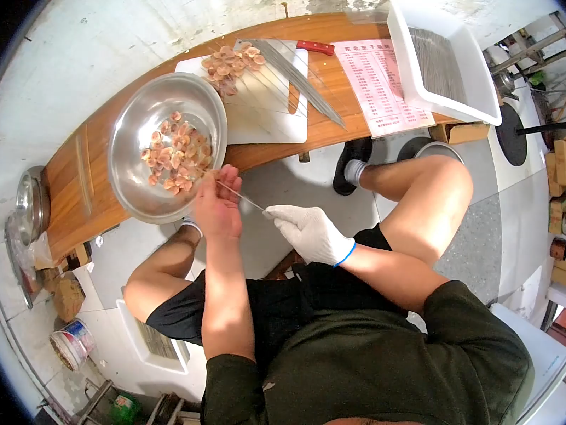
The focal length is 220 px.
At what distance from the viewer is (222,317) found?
30.4 centimetres

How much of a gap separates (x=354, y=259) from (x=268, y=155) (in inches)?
11.80

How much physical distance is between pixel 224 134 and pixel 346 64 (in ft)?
1.206

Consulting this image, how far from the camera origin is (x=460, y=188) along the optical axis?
0.991 ft

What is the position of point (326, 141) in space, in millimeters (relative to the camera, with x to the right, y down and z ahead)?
(97, -163, 472)

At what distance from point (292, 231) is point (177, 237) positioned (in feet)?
1.272

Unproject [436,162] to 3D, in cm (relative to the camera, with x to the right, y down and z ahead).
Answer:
(29.2, -9.9, 33.5)

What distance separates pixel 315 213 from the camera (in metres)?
0.342

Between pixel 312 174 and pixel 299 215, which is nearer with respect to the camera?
pixel 299 215

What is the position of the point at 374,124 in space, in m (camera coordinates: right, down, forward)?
(0.217, -0.216, 0.464)

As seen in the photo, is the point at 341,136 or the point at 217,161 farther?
the point at 341,136

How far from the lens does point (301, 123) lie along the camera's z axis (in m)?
0.466

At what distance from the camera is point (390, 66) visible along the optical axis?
0.444 meters

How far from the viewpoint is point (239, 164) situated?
0.502 m

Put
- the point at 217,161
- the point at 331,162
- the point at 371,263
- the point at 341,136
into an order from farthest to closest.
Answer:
the point at 331,162 → the point at 341,136 → the point at 217,161 → the point at 371,263

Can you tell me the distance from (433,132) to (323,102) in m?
0.553

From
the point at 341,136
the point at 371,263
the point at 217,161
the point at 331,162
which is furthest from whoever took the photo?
the point at 331,162

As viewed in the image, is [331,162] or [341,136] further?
[331,162]

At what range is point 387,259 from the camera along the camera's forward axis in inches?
12.68

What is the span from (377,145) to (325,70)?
39.6cm

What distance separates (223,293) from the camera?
31.7 cm

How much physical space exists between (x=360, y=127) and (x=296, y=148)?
162 millimetres

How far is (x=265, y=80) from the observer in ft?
1.503
